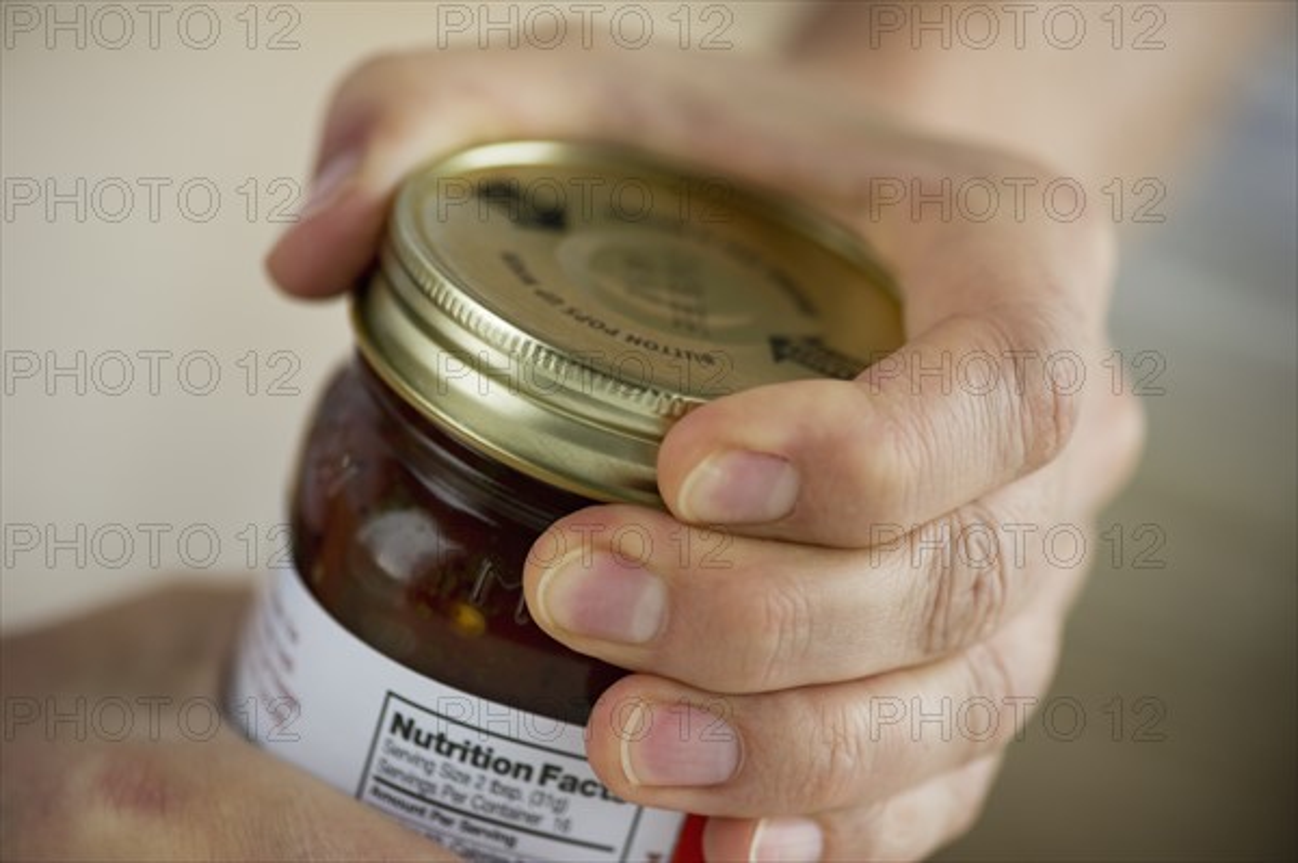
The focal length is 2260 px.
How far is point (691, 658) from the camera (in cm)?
24.9
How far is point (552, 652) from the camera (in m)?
0.254
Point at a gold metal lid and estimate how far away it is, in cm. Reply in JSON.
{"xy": [604, 306], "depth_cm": 27.3}
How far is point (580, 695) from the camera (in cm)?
25.6
